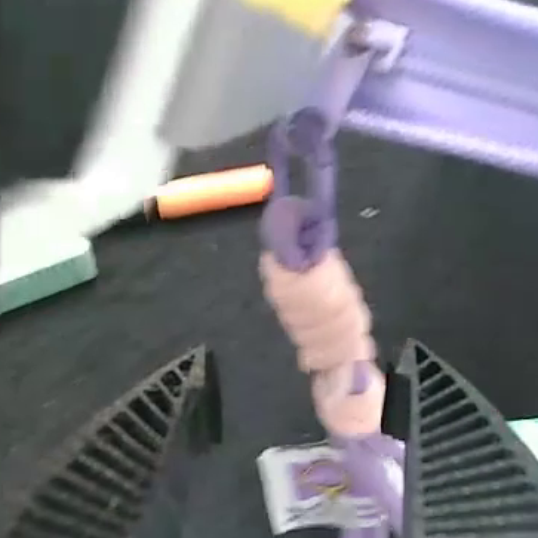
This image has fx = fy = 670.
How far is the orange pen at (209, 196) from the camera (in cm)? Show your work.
Actual size: about 1.4 cm
Edge pixels: (205, 174), (212, 210)
Apparent size = sqrt((212 - 205)^2 + (210 - 174)^2) = 37 px
Depth = focal length * actual size / apparent size = 670 * 1.4 / 37 = 25.4 cm
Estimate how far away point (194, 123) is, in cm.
6.9
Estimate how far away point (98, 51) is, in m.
0.061
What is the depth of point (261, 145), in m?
0.271
